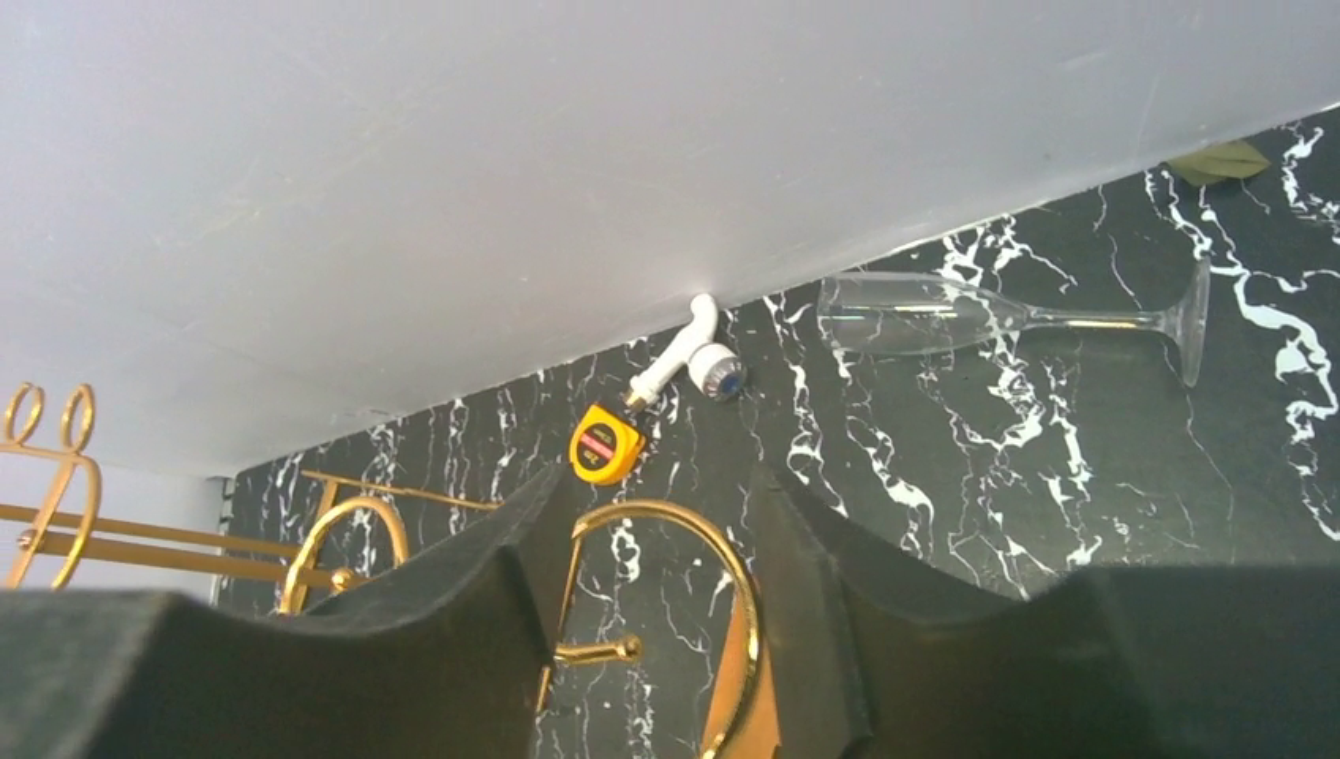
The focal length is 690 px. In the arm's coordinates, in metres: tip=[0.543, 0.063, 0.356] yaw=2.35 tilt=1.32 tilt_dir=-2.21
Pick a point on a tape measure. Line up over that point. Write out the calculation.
Tape measure: pixel (607, 443)
Going straight down, the gripper lands at: (942, 600)
Error right in the picture ≈ -0.234 m
Error up in the picture ≈ 0.134 m
Picture right, in the arm's axes = (cos(yaw), sin(yaw)) = (cos(2.35), sin(2.35)) = (-0.703, 0.711)
Picture up, in the arm's axes = (-sin(yaw), cos(yaw)) = (-0.711, -0.703)
Move = error right × picture right + error up × picture up = -0.234 × (-0.703, 0.711) + 0.134 × (-0.711, -0.703) = (0.069, -0.261) m
Goal = tip + move = (0.543, 0.063) + (0.069, -0.261) = (0.612, -0.198) m
Length of the move = √(0.069² + (-0.261)²) = 0.270 m
Already lined up (within 0.02 m)? 0.270 ≥ 0.02, so no
